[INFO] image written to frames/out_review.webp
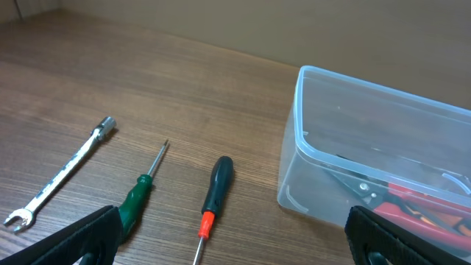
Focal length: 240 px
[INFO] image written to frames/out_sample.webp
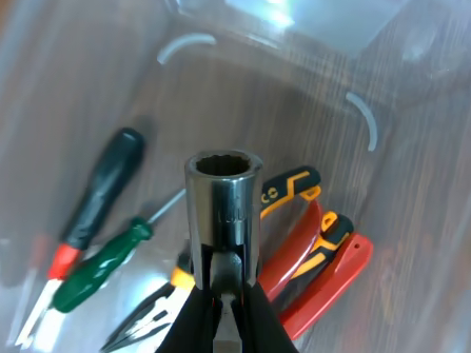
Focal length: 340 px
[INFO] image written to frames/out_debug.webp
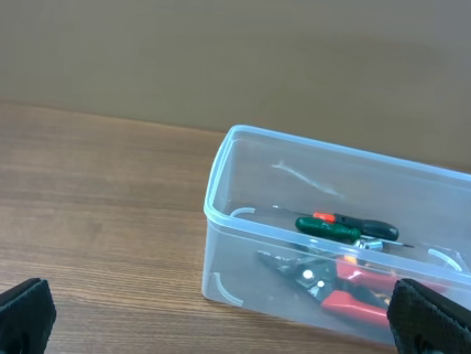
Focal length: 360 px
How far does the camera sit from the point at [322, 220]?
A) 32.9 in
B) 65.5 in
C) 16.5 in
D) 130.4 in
C
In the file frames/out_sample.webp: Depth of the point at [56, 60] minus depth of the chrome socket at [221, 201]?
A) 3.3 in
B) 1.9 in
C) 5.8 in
C
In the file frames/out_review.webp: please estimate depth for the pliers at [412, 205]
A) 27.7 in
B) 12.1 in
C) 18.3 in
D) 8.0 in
D
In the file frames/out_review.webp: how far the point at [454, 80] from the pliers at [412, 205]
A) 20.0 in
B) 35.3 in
A
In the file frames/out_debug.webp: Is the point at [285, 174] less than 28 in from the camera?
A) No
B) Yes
B
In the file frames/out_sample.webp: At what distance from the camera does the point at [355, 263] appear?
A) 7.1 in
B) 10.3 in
A
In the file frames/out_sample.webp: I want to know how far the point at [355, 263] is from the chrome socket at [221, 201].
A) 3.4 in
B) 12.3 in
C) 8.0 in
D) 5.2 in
D
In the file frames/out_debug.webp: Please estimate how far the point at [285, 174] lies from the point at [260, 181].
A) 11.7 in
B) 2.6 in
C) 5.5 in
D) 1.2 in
D
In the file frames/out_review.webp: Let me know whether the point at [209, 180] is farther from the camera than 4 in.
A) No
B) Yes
B
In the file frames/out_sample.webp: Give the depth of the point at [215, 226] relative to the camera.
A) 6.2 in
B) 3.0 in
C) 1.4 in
B
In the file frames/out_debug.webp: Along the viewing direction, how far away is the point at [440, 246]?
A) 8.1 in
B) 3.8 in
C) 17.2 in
C
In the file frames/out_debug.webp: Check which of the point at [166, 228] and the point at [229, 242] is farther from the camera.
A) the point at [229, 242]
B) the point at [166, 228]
B
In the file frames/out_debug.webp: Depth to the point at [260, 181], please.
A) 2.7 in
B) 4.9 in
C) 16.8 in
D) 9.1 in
C
